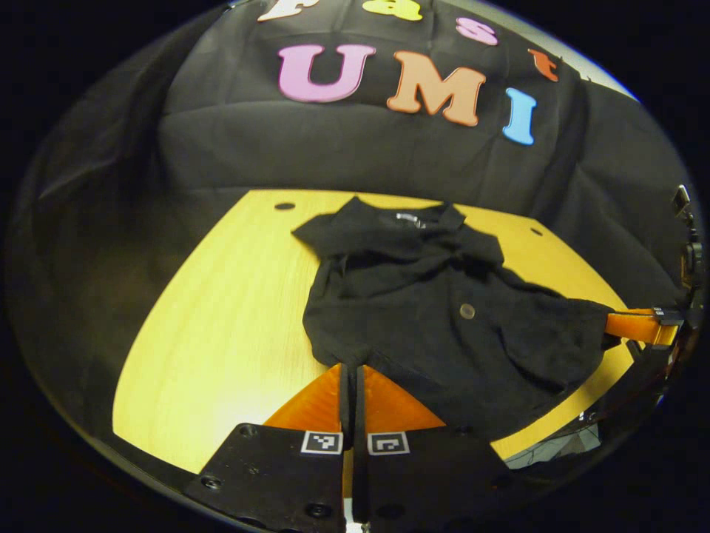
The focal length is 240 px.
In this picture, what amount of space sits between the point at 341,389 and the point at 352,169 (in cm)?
71.6

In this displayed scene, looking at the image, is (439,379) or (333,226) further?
(333,226)

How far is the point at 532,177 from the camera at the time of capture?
0.683m

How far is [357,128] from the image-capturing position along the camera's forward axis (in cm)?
60.2

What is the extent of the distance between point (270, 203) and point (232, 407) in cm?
53.1

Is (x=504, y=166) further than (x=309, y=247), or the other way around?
(x=504, y=166)

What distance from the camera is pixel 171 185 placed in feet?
1.964

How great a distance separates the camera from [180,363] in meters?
0.177

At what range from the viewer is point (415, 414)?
82 mm

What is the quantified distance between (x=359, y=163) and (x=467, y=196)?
0.407m

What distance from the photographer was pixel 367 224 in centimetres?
39.0

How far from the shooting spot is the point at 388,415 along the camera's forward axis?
83 millimetres

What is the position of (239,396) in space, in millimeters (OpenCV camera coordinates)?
(-107, 136, 166)

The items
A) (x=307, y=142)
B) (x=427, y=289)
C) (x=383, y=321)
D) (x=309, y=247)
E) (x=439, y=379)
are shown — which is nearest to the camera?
(x=439, y=379)

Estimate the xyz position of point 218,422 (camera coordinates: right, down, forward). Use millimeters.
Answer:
(-122, 157, 137)

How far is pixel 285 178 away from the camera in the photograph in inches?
26.63

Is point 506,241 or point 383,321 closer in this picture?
point 383,321

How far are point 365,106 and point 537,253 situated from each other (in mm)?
683

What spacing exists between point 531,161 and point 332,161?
0.778 meters

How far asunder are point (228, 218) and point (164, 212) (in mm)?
438

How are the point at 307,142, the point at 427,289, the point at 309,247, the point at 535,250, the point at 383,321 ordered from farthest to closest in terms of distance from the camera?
the point at 307,142 > the point at 535,250 > the point at 309,247 > the point at 427,289 > the point at 383,321

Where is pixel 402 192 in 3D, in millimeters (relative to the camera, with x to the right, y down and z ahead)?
(160, -283, 738)

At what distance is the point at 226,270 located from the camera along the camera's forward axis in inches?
12.45
